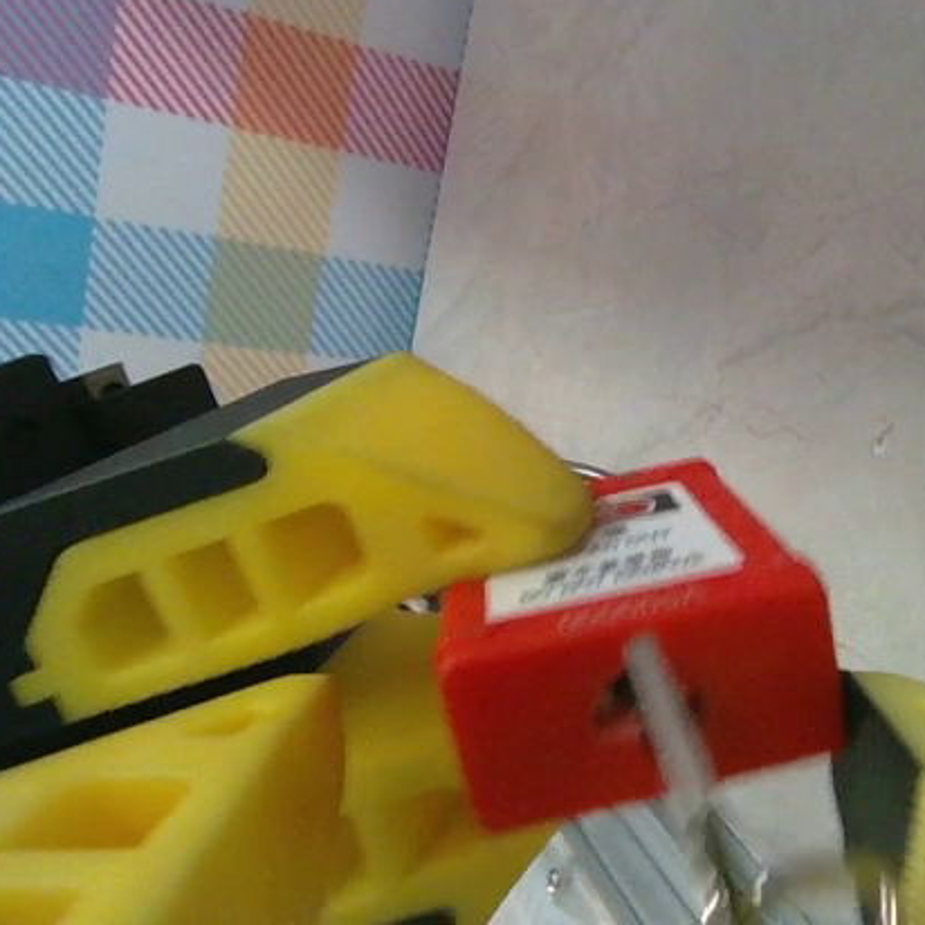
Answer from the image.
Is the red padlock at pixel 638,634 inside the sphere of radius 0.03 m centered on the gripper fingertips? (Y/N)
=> Y.
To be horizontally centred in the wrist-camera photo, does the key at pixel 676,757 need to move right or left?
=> Left.
